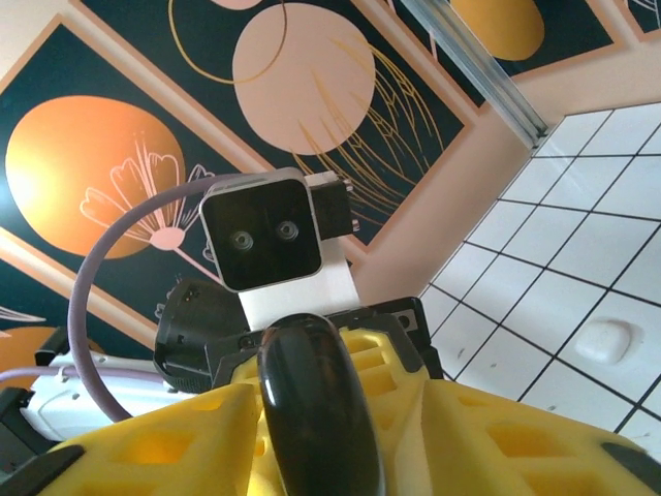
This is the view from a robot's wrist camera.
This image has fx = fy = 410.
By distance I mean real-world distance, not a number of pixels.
Quick check: how far is the spot at pixel <160, 71> from the spot at pixel <535, 345>? No need to be exact.
Answer: 680 millimeters
Quick check: how far is the spot at pixel <521, 345> from the spot at pixel <625, 337>? No need to be exact.
Answer: 118 millimeters
Quick check: how far is the spot at pixel <490, 51> from the spot at pixel <242, 379>? No need to be exact.
Answer: 806 millimeters
distance camera the spot at pixel <160, 71>
No need to be exact.
Answer: 651 millimeters
Estimate depth: the spot at pixel <242, 379>. No need to be exact.
Answer: 128 millimeters
Guess how far the spot at pixel <535, 345> is from the lens. No need to be exact.
Answer: 496 millimeters
whats closer to the camera the spot at pixel <521, 345> or the spot at pixel <446, 289>
Answer: the spot at pixel <521, 345>
Which of the spot at pixel <490, 51> and the spot at pixel <625, 337> is the camera farther from?
Answer: the spot at pixel <490, 51>
